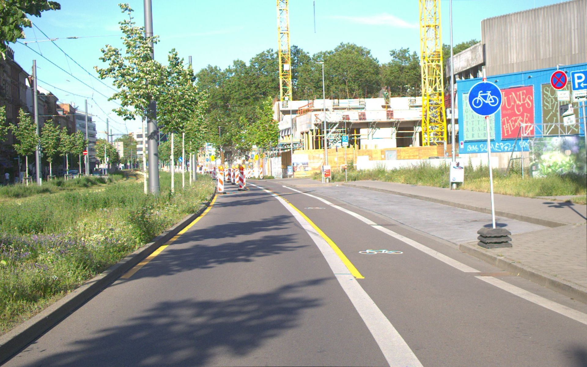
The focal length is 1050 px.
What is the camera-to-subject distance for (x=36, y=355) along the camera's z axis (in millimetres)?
8475

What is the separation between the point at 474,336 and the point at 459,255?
340 inches

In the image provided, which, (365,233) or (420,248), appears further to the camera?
(365,233)

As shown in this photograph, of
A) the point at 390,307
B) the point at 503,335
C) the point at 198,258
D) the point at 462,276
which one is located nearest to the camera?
the point at 503,335

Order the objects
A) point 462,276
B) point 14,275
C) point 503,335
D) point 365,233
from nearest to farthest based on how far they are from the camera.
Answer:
point 503,335, point 14,275, point 462,276, point 365,233

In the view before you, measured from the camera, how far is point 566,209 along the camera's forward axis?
2706 cm

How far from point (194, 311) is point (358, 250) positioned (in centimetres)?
795

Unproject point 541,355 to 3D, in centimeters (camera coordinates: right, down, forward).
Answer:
(199, 139, 833)

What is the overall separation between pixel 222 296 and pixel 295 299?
0.87 meters

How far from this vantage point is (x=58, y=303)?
10.8 meters

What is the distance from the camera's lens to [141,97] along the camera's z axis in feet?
102

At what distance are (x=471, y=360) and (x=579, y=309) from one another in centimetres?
332

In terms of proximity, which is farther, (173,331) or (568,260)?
(568,260)

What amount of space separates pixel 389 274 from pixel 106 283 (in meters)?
4.00

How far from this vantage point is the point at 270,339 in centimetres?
916

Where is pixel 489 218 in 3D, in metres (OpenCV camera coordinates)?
(5.13, 1.00, 27.18)

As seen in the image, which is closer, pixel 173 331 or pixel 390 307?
pixel 173 331

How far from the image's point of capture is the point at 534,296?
12.3 metres

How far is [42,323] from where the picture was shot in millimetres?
9392

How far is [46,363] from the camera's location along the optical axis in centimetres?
808

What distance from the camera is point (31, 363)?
26.5 feet

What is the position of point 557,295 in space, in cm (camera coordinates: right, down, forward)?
(313, 135, 1233)

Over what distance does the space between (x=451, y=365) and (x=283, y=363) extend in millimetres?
1272
